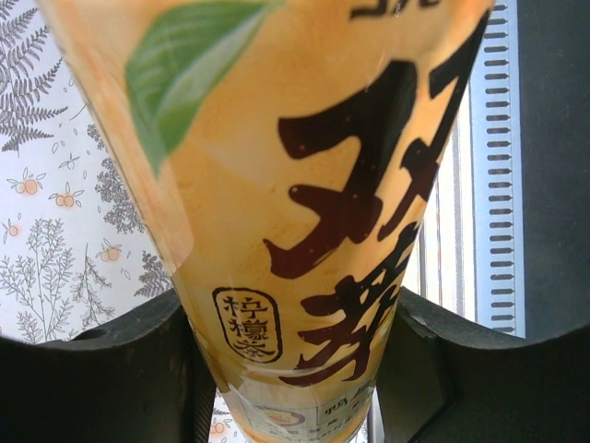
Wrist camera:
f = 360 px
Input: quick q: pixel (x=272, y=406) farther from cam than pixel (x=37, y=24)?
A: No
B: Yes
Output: A
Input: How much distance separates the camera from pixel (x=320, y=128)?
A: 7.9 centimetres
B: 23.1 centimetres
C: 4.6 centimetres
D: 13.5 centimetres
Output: C
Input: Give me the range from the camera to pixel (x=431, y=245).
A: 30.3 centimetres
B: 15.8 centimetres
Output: A
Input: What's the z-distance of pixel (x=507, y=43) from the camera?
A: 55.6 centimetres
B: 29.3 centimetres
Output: B
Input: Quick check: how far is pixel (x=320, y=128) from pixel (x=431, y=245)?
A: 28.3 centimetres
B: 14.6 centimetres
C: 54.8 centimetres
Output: A
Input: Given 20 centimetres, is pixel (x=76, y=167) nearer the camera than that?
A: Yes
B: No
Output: B
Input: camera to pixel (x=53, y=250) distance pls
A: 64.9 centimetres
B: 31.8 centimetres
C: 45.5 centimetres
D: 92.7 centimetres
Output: B
